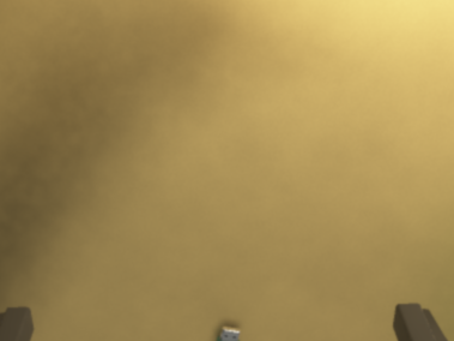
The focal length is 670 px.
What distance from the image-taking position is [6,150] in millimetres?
254

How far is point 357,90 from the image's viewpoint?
0.25 metres

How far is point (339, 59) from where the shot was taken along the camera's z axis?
0.24 m

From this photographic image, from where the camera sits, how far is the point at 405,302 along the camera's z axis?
29.1 cm

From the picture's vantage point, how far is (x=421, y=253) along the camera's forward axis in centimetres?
28.0

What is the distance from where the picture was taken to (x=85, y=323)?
0.963 ft

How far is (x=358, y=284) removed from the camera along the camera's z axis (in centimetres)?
28.7
